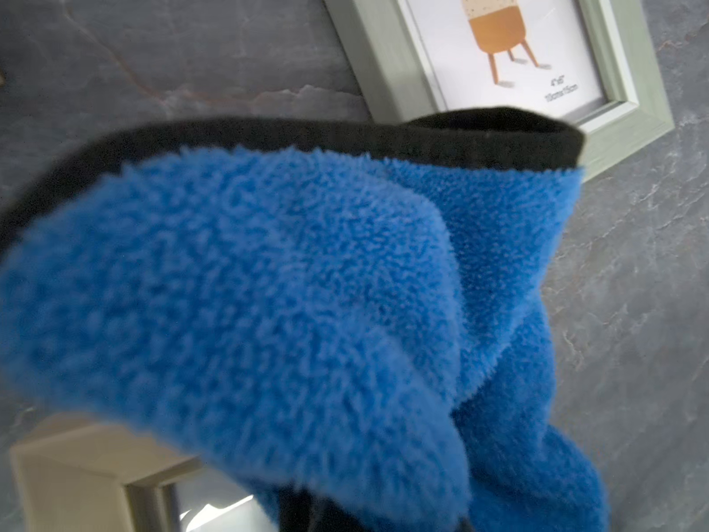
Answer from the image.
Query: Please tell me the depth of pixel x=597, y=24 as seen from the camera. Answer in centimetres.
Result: ~13.9 centimetres
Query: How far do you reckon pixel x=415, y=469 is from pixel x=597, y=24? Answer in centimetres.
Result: ~20.7 centimetres
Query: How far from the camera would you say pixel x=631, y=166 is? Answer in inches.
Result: ~6.1 inches
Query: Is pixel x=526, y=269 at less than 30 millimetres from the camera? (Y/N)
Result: N
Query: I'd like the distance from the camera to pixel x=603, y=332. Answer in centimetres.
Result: ~15.4 centimetres
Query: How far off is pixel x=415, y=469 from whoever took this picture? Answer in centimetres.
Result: ~4.7 centimetres
